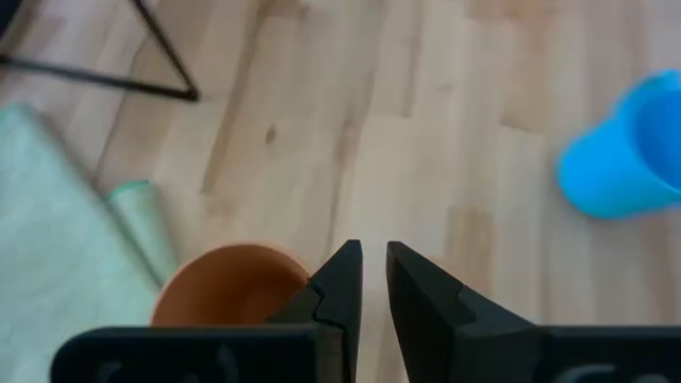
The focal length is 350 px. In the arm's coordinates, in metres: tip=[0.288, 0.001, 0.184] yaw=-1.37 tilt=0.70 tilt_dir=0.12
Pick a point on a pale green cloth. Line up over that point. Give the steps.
Pale green cloth: at (77, 283)
Where the gripper would land: (340, 295)
Error right in the picture ≈ -0.202 m
Error up in the picture ≈ 0.006 m
Picture right, in the arm's axes = (cos(yaw), sin(yaw)) = (cos(-1.37), sin(-1.37)) = (0.199, -0.980)
Picture up, in the arm's axes = (-sin(yaw), cos(yaw)) = (0.980, 0.199)
Move = error right × picture right + error up × picture up = -0.202 × (0.199, -0.980) + 0.006 × (0.980, 0.199) = (-0.034, 0.199) m
Goal = tip + move = (0.288, 0.001) + (-0.034, 0.199) = (0.254, 0.200) m
Distance to move = √((-0.034)² + 0.199²) = 0.202 m
Already lined up (within 0.02 m)? 0.202 ≥ 0.02, so no
